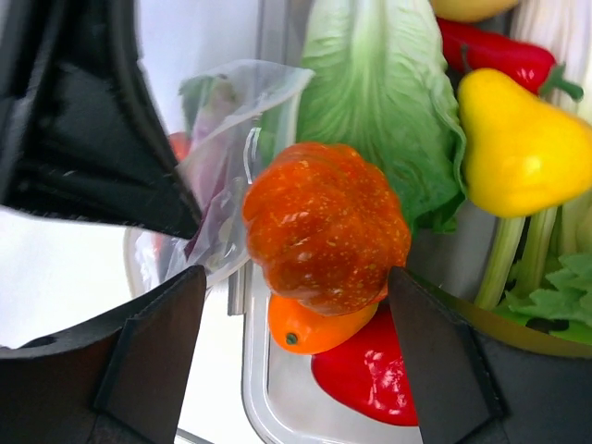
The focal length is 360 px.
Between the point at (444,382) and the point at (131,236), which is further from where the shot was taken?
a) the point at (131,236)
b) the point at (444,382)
a
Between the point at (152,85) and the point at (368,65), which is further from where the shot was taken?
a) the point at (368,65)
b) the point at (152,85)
b
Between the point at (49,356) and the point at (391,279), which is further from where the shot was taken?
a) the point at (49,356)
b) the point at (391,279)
b
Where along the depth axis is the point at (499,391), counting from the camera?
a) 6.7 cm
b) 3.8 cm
a
